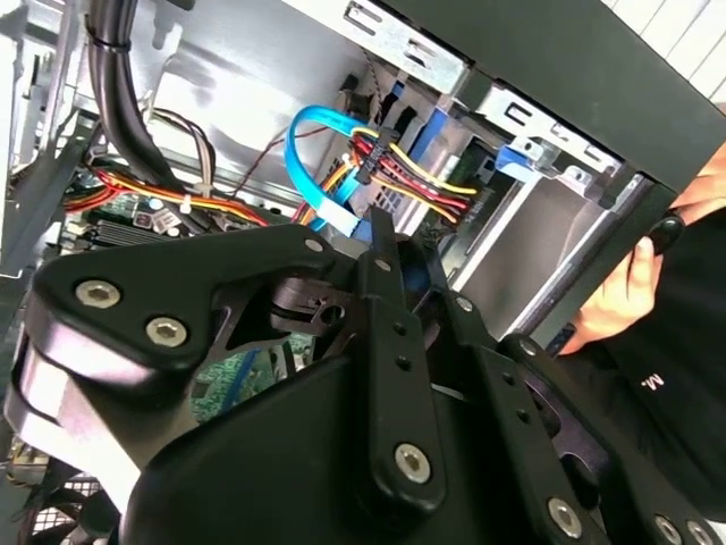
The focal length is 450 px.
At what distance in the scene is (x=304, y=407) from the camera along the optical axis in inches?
2.87

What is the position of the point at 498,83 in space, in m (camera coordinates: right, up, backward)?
(0.048, 0.066, -0.157)

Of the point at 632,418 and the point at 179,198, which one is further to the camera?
the point at 632,418

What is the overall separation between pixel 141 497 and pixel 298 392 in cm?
2.8

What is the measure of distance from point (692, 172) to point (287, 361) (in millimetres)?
281

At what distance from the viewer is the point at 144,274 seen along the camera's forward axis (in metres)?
0.08

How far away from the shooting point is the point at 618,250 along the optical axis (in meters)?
0.22

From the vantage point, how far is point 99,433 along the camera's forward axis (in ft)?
0.21

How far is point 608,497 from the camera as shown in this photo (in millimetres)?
86

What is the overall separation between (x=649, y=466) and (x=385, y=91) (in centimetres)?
23.9

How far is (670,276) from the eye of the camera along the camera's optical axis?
596 millimetres

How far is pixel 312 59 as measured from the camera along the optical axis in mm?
292

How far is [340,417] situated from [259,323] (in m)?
0.04

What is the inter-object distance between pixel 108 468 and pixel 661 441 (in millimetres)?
702

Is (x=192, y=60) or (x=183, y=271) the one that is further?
(x=192, y=60)

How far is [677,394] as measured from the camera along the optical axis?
565 mm

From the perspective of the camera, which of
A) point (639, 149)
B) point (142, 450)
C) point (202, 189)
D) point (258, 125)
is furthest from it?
point (258, 125)

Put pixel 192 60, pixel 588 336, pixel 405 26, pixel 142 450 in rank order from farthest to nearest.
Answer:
pixel 588 336 → pixel 192 60 → pixel 405 26 → pixel 142 450

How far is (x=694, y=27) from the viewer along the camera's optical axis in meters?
0.36

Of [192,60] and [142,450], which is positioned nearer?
[142,450]

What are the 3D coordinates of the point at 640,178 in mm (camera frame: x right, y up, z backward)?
(128, 42, -205)

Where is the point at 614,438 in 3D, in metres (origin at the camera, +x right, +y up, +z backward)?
(0.054, -0.036, -0.095)

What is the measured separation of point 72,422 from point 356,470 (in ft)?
0.15
